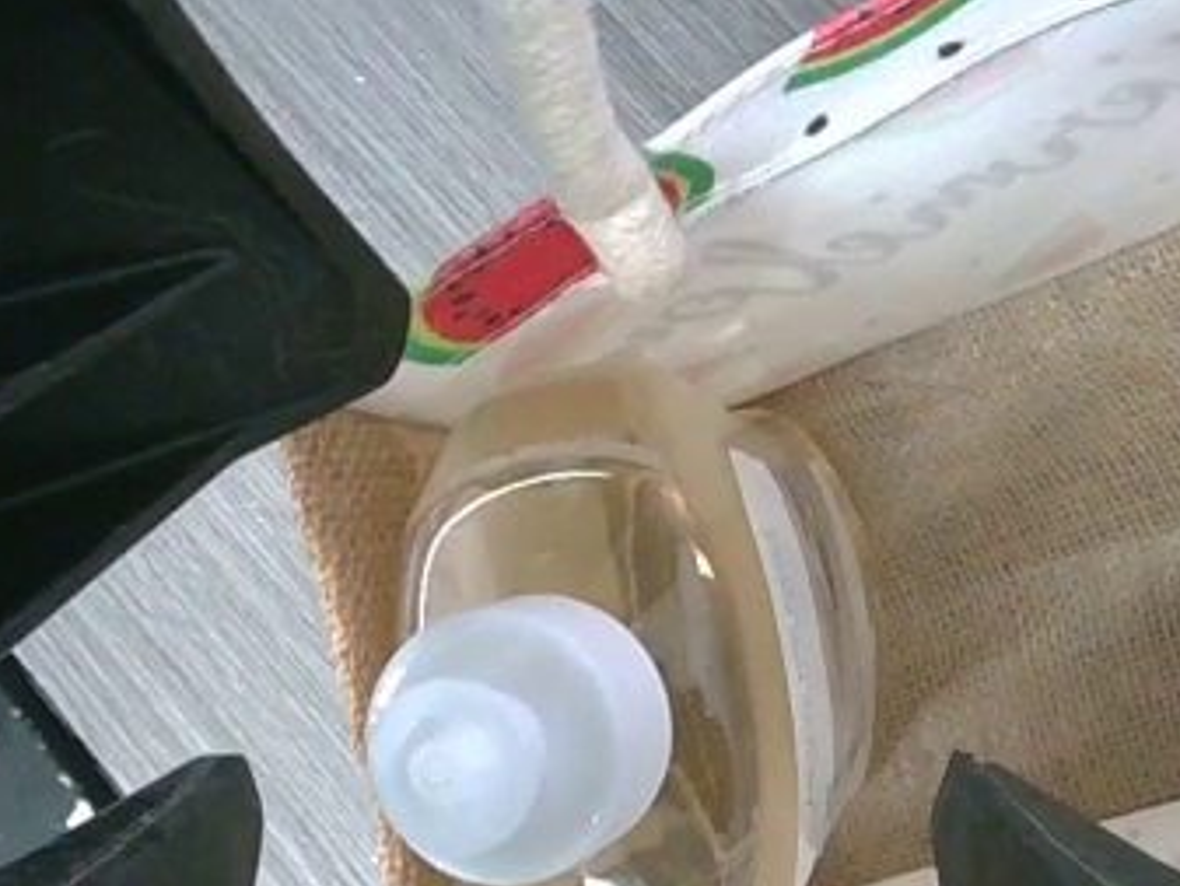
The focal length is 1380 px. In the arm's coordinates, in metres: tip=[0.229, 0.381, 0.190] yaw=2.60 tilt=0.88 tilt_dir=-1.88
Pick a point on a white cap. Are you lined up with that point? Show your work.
White cap: at (516, 723)
Going straight down, the gripper lands at: (591, 789)
Error right in the image ≈ -0.005 m
Error up in the image ≈ 0.009 m
Image right, in the arm's axes = (cos(yaw), sin(yaw)) = (cos(2.60), sin(2.60)) = (-0.857, 0.516)
Image up, in the arm's axes = (-sin(yaw), cos(yaw)) = (-0.516, -0.857)
Move = error right * image right + error up * image up = -0.005 * (-0.857, 0.516) + 0.009 * (-0.516, -0.857) = (0.000, -0.010) m
Goal = tip + move = (0.229, 0.381) + (0.000, -0.010) = (0.229, 0.371) m
Length of the move = sqrt(0.000^2 + (-0.010)^2) = 0.010 m
Lined up (within 0.02 m)? 0.010 < 0.02, so yes
